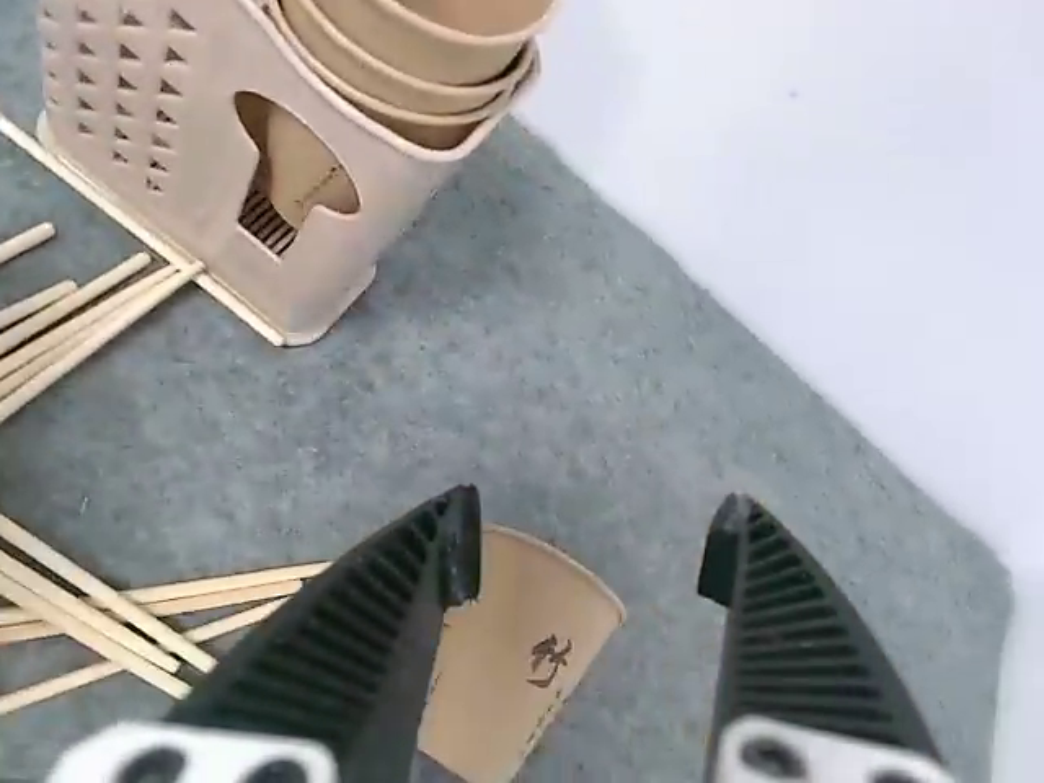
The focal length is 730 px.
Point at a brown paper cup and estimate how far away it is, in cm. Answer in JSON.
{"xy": [516, 651], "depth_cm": 28.1}
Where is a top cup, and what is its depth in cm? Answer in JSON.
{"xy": [444, 41], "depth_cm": 18.2}
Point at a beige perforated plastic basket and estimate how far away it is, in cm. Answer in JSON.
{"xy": [147, 77], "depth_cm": 23.7}
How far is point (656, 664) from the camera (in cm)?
38.5
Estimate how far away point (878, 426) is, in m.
0.526
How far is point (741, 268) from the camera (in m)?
0.467
